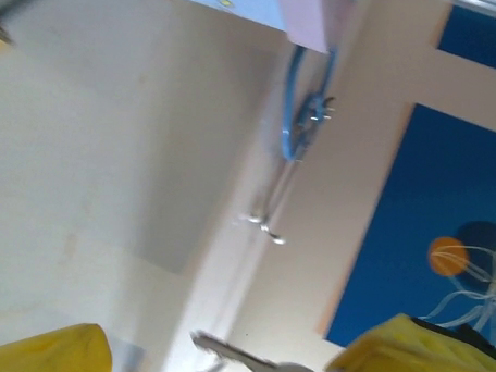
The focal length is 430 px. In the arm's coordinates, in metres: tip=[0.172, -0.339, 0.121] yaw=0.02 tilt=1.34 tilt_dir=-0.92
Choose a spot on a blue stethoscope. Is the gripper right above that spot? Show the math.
Blue stethoscope: at (300, 128)
Spot straight below the gripper: (312, 344)
Offset right in the image ≈ 0.171 m, ignoring height (the point only appears left of the landing spot because of the viewpoint)
Offset up in the image ≈ -0.382 m, ignoring height (the point only appears above the landing spot because of the viewpoint)
Image right, in the arm's axes = (cos(yaw), sin(yaw)) = (cos(0.02), sin(0.02)) = (1.000, 0.020)
Image up, in the arm's axes = (-sin(yaw), cos(yaw)) = (-0.020, 1.000)
Move = offset right × image right + offset up × image up = 0.171 × (1.000, 0.020) + (-0.382) × (-0.020, 1.000) = (0.179, -0.379) m
New position = tip + move = (0.172, -0.339) + (0.179, -0.379) = (0.351, -0.718) m
Length of the move = √(0.179² + (-0.379)²) = 0.419 m
Lined up (within 0.02 m)? 0.419 ≥ 0.02, so no
